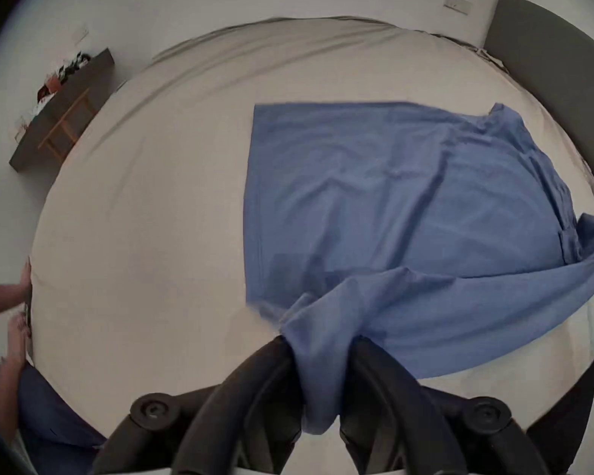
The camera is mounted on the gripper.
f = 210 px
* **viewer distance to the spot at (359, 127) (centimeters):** 29.0
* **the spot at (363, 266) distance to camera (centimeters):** 20.4
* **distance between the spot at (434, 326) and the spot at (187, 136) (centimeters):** 44.4
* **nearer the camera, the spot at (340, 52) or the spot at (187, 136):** spot at (187, 136)
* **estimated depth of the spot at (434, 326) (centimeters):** 16.4
